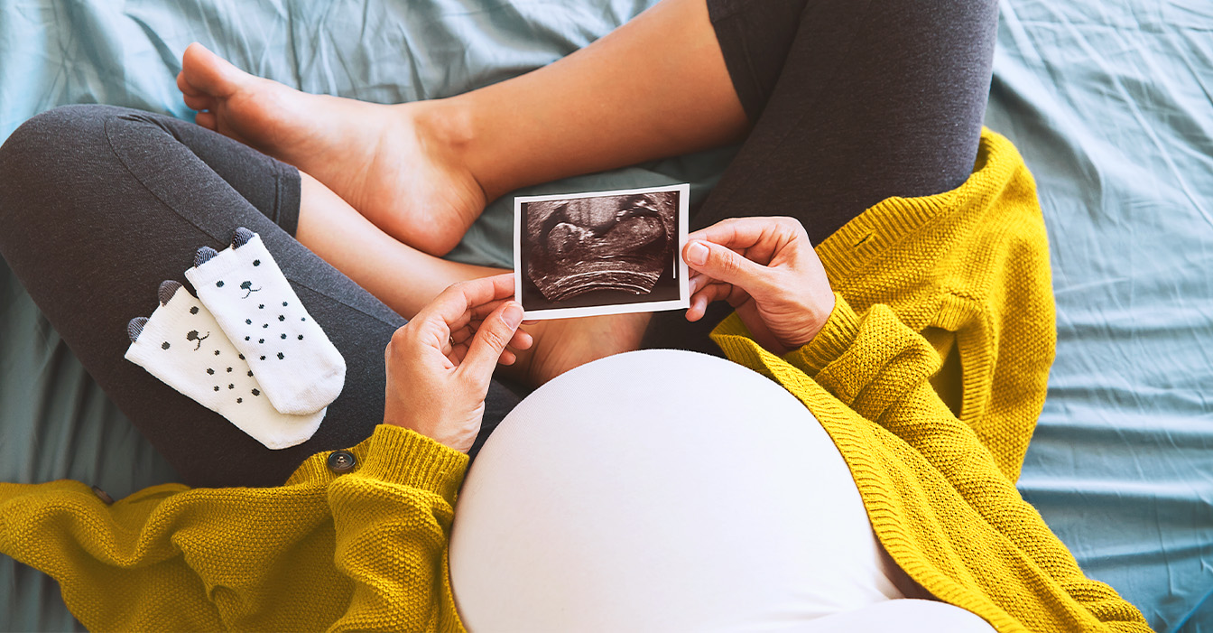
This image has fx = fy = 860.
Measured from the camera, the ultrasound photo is 52.5 cm away.
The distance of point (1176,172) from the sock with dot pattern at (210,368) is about 73.2 cm.
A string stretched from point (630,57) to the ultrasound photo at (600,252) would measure 19.1 cm.
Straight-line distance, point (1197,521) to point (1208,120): 33.4 cm.
